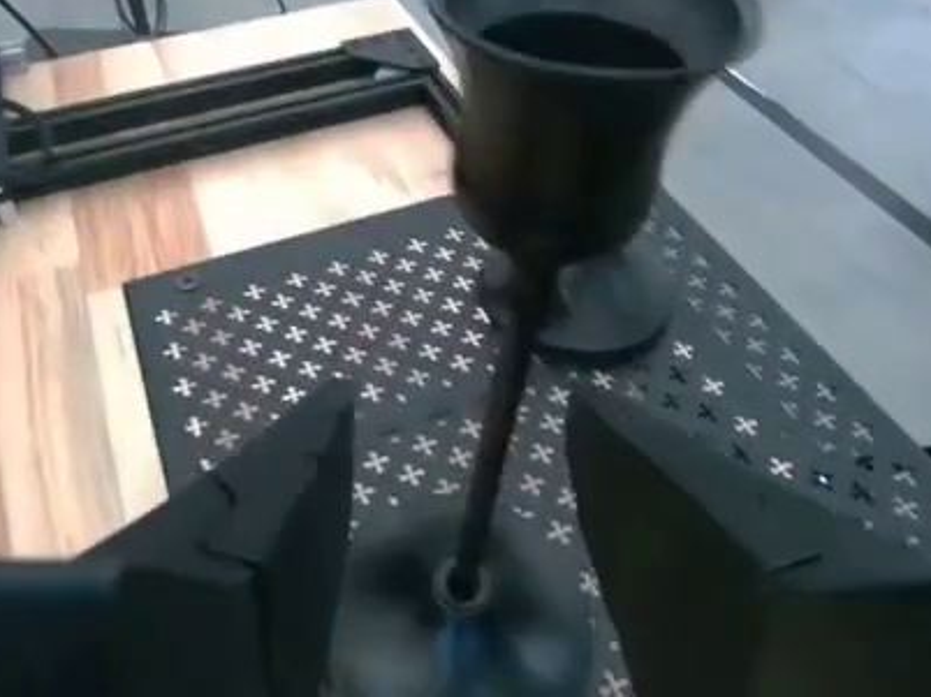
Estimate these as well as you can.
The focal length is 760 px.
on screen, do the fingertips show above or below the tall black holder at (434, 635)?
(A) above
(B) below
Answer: A
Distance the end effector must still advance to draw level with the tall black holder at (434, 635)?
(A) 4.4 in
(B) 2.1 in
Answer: B
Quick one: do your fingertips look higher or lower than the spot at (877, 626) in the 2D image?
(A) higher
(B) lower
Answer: A
